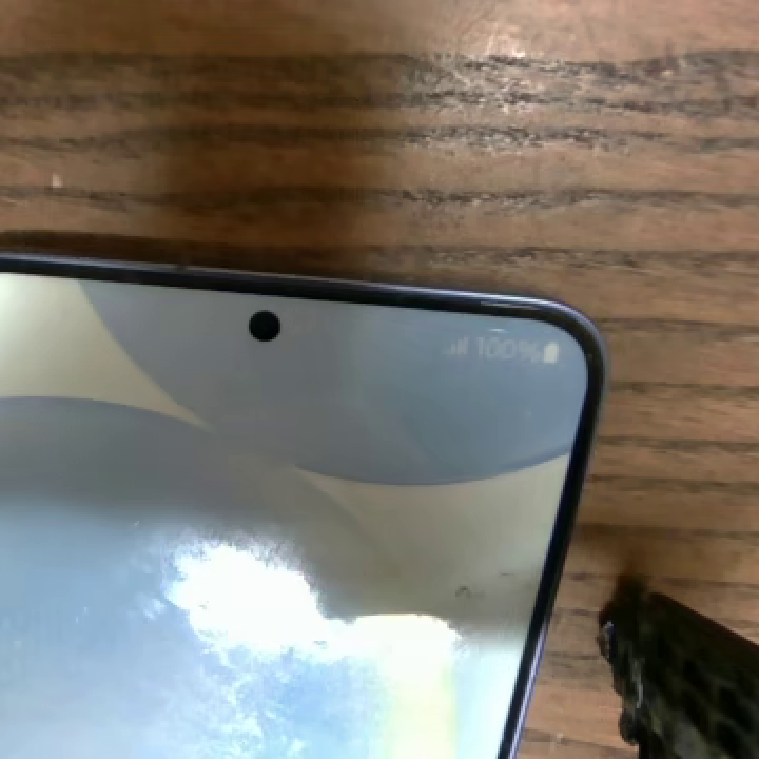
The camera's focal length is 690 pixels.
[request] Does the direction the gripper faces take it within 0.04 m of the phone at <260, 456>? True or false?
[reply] true
